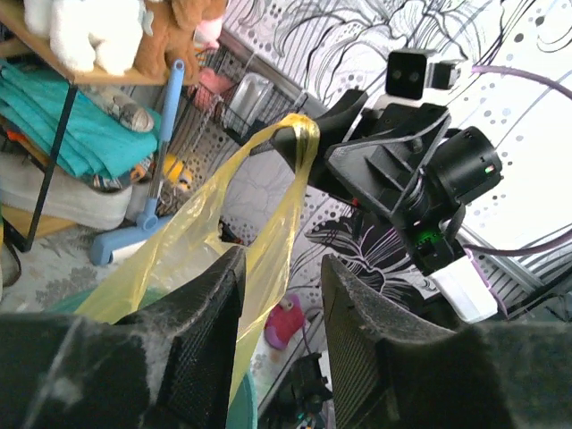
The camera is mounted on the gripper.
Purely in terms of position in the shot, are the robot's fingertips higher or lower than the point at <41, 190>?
lower
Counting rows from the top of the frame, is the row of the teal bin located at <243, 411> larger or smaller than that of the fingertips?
larger
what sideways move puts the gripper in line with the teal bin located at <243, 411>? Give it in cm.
left by 4.5
